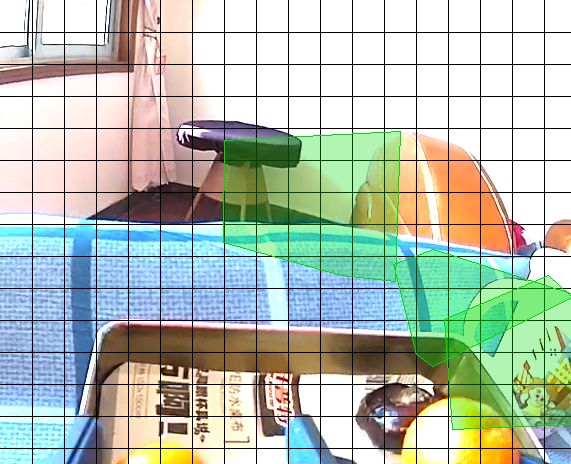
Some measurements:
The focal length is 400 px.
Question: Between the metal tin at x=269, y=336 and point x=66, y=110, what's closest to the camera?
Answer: That's the metal tin at x=269, y=336.

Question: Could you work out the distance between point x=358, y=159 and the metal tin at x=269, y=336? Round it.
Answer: ~2.3m

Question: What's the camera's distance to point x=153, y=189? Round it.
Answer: Estimated at 2.4m.

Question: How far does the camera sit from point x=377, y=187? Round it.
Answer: 1.7m or so.

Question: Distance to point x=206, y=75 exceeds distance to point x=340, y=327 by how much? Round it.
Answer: I'd say 2.0m.

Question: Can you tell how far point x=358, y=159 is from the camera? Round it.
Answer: Around 2.3m.

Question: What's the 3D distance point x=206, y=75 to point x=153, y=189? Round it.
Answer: ~0.8m

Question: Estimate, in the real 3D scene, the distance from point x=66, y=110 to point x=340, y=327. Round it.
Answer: About 1.7m apart.

